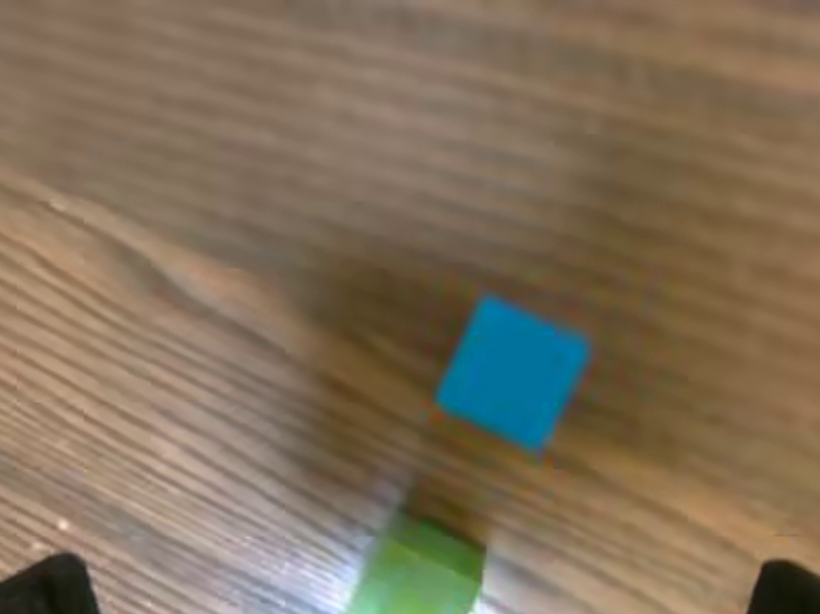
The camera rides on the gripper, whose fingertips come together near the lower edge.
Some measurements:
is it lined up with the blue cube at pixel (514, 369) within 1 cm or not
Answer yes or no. no
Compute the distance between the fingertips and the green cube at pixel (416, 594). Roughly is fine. 6 cm
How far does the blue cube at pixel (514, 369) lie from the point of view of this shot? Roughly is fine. 15 cm
